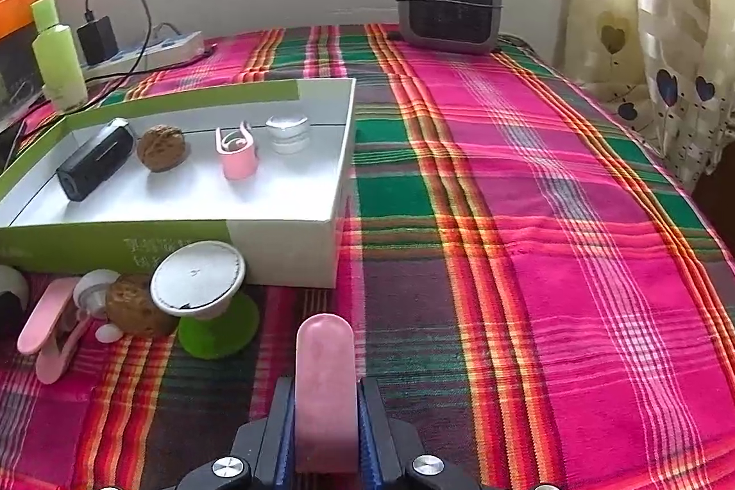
**If this photo were printed on thin paper and viewed from the printed side, on which side would the green box seen at (x=171, y=247) be: left or right?**
Left

**Would a gripper entering from the right border of the photo reach the green box seen at (x=171, y=247) sooner than one entering from the left border?**
No

